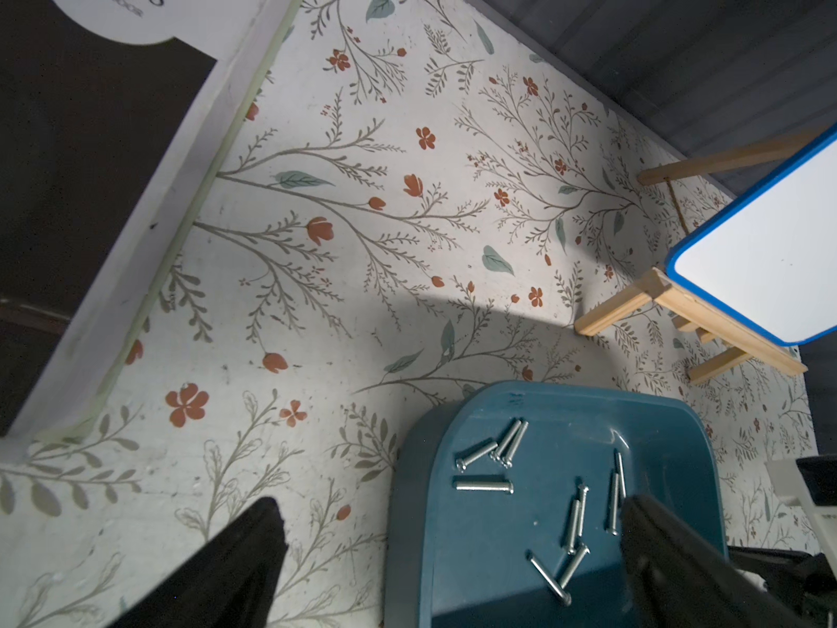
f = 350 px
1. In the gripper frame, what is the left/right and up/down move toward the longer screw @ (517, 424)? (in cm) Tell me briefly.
Go 4.7 cm right and 8.3 cm down.
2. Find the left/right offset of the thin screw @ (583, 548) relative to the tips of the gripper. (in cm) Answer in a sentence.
The off-center distance of the thin screw @ (583, 548) from the gripper centerline is 9.6 cm right.
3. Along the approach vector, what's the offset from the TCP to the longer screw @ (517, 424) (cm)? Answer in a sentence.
The forward offset of the longer screw @ (517, 424) from the gripper's fingertips along the gripper's pointing direction is 11.9 cm.
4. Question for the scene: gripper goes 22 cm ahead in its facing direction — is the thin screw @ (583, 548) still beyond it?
No.
